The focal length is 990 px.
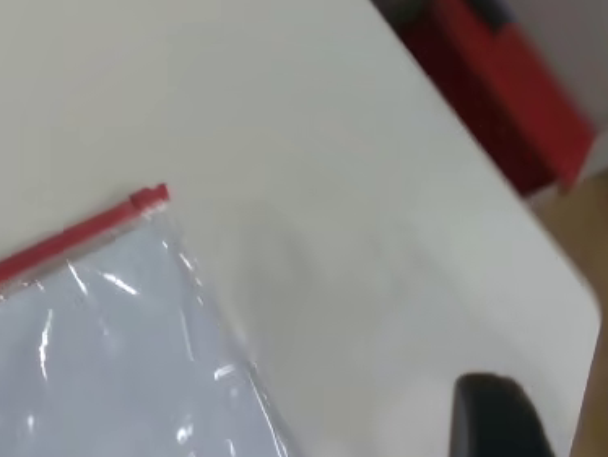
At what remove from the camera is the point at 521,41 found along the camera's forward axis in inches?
62.10

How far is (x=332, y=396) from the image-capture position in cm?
58.4

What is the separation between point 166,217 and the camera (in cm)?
55.1

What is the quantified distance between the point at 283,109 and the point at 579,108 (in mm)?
1008

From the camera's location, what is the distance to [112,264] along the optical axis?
50.5 centimetres

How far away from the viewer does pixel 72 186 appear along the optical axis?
0.52m

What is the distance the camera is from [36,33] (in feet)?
1.80

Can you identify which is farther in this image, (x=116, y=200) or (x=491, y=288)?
(x=491, y=288)

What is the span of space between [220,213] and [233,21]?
0.17m

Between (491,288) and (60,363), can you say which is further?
(491,288)

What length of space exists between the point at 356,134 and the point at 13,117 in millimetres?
299

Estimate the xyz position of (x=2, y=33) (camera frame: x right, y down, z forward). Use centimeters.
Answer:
(-16.1, -10.4, 53.0)

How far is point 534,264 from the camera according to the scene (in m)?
0.85

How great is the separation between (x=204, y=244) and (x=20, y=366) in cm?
15.1

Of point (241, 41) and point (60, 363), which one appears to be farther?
point (241, 41)

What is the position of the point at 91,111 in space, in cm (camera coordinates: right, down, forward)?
(-11.8, -6.5, 55.1)

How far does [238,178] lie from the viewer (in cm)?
61.5

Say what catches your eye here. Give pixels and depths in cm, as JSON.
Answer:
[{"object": "bag", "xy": [152, 200], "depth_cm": 54.3}]
